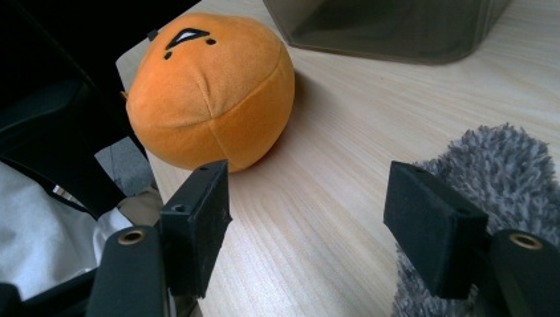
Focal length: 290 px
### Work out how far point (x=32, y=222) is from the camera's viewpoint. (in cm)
30.3

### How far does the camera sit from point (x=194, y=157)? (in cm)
18.4

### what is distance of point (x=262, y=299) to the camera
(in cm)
16.0

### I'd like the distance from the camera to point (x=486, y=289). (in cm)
6.3

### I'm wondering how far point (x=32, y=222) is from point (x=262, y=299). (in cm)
29.0

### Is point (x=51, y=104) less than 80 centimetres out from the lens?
yes

